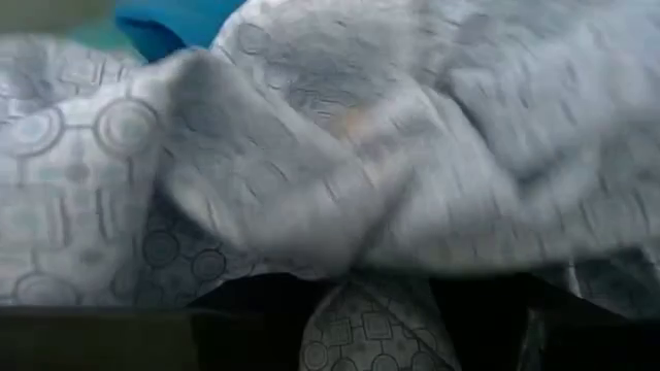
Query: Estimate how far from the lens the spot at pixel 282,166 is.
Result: About 8.0cm
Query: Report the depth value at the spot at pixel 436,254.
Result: About 7.8cm
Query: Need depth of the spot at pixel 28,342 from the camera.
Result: About 3.6cm
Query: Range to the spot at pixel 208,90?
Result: About 7.9cm
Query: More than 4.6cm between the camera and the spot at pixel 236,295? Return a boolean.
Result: True
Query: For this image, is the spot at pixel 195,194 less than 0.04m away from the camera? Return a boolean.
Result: False
